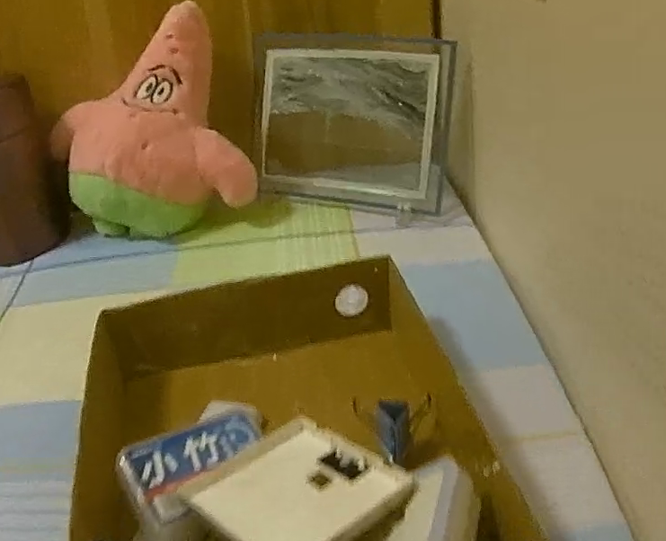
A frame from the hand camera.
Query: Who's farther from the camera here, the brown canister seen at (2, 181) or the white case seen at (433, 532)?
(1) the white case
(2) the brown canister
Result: 2
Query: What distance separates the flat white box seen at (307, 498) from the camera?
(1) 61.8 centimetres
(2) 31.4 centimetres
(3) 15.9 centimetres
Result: 2
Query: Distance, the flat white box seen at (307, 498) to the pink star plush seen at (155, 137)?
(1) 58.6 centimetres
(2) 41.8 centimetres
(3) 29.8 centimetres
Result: 2
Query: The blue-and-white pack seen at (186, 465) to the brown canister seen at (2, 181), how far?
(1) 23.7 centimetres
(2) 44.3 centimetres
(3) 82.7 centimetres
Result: 2
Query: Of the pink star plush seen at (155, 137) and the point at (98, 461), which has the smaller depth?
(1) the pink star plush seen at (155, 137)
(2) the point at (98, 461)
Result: 2
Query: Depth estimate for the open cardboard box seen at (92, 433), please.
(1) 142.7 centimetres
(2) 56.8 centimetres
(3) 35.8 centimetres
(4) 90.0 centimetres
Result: 3
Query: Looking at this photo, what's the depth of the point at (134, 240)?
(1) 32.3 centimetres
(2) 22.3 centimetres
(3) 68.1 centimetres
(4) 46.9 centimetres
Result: 3
